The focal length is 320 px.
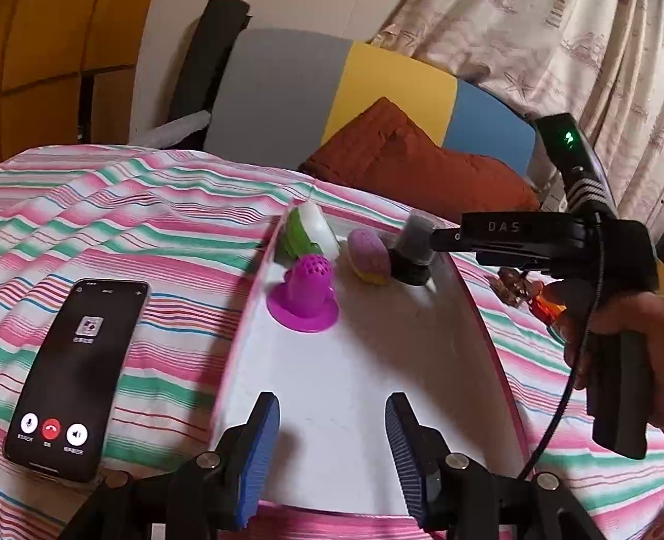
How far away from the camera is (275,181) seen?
443 mm

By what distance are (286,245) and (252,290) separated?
7.7 centimetres

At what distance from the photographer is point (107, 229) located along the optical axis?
0.258 metres

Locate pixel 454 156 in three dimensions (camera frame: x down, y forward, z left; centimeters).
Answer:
(-25.5, 62.1, -26.2)

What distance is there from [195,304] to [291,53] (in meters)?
0.943

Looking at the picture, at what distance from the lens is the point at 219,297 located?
22.8cm

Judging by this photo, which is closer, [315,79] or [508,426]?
[508,426]

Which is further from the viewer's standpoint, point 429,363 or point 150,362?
point 429,363

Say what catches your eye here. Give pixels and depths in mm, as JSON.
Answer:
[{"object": "white tray", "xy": [338, 436], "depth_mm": 159}, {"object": "magenta cap", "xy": [305, 291], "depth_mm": 215}]

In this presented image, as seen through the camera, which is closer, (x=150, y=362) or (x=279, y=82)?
(x=150, y=362)

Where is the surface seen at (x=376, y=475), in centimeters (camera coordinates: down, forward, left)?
(11.0, 14.4, -2.5)

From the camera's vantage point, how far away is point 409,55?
960mm

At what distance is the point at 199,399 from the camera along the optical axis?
158 millimetres

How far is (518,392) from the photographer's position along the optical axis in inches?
8.80

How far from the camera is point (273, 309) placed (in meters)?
0.225

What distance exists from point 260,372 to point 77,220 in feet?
0.908

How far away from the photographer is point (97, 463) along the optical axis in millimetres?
100

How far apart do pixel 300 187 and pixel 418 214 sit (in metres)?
0.182
